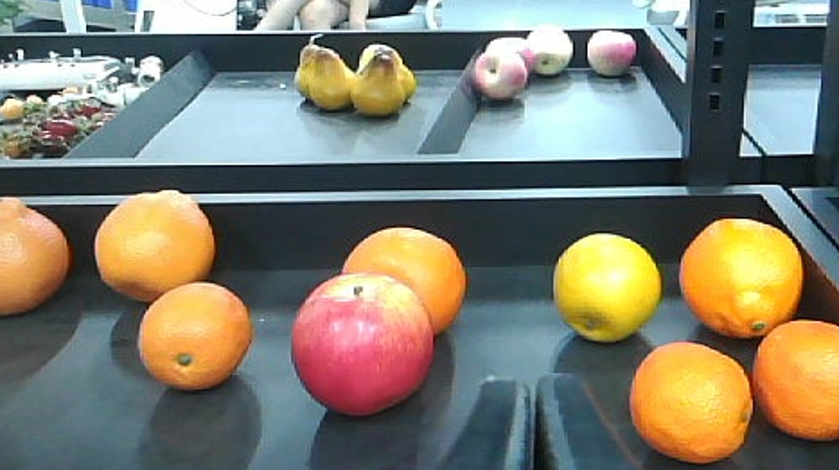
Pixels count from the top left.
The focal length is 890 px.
If the lemon at pixel column 608, row 278 were knocked directly away from the orange at pixel column 13, row 252, would it slide toward the right or left edge of the picture?
right
Which side of the lemon at pixel column 608, row 278 would I tap, left or right as seen in the image, to move it farther from the orange at pixel column 13, row 252?
left
